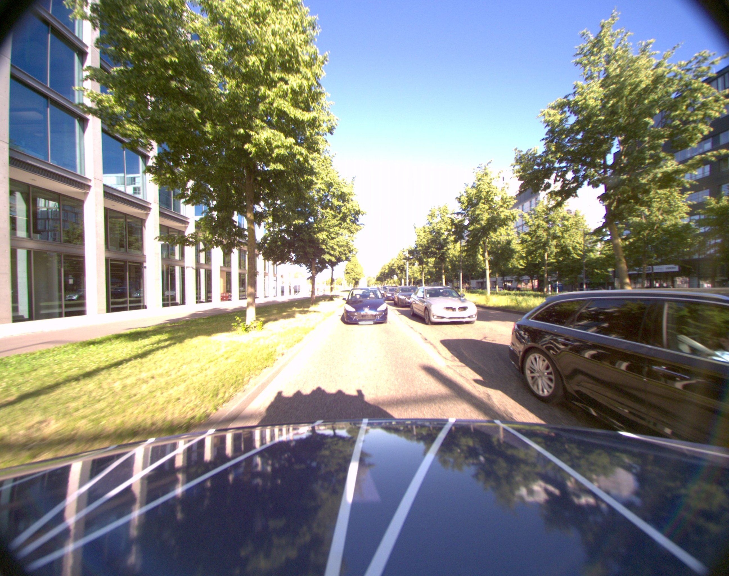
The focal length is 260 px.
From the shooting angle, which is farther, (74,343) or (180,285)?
(180,285)

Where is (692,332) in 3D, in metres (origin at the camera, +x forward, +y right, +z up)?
(1.87, 2.38, -0.30)

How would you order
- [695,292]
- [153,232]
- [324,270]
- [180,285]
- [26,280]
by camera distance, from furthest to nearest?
[695,292] > [324,270] > [180,285] > [153,232] > [26,280]

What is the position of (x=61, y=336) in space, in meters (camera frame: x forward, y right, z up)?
(8.84, -10.53, -1.57)

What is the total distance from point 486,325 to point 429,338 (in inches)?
147

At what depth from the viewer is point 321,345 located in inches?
288

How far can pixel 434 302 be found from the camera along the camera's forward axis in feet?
33.1

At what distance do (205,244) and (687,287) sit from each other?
2254 inches

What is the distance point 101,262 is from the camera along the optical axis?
13932mm

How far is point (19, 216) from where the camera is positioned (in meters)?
13.5

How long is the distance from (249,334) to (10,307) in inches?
433

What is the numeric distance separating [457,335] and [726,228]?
102 feet

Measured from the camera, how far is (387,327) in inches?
405

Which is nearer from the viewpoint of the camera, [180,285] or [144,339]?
[144,339]

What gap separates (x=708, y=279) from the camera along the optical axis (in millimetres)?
33581

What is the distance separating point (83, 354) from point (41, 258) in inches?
502

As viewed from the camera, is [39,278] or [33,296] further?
[39,278]

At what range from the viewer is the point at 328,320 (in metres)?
11.9

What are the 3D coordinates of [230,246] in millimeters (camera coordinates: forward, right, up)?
(9833, -5206, 1695)

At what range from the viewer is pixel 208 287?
2910cm

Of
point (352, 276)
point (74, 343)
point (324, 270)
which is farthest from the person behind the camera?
point (352, 276)

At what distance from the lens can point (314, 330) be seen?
908 centimetres

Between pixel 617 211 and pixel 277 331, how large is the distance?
1225 centimetres
